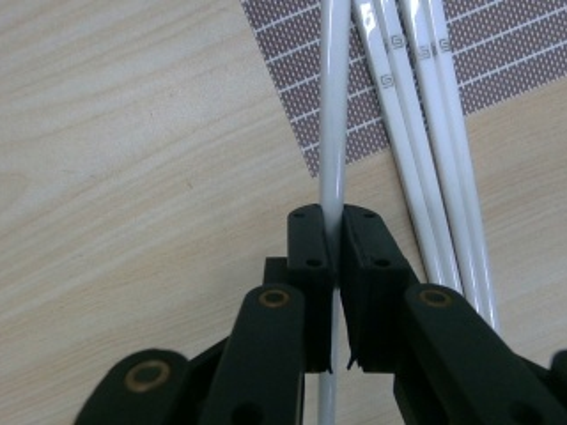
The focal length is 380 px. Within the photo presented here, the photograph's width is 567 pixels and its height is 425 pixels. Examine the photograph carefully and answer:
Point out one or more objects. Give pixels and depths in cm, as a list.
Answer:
- placemat (493, 54): 15.2 cm

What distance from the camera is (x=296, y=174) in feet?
0.53

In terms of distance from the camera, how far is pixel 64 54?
15.8cm

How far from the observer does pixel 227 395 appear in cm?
5.1

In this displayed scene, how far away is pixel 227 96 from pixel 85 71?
58 millimetres

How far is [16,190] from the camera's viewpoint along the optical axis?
165mm

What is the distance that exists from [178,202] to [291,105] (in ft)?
0.20

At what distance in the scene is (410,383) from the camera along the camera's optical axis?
0.07 m

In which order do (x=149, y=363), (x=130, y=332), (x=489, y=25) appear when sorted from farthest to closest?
(x=130, y=332), (x=489, y=25), (x=149, y=363)

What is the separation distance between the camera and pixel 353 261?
0.277ft

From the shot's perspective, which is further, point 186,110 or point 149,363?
point 186,110

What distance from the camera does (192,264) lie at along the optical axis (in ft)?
0.55

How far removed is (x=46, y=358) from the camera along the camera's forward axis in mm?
174

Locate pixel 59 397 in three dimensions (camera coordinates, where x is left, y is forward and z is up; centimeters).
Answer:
(10.1, 17.6, -8.4)

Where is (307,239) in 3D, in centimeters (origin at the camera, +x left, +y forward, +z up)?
(-0.6, 8.9, -0.6)

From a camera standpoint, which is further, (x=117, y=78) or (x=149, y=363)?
(x=117, y=78)

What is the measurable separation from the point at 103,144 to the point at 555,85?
0.620 feet

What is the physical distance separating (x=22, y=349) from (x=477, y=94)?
0.739 feet
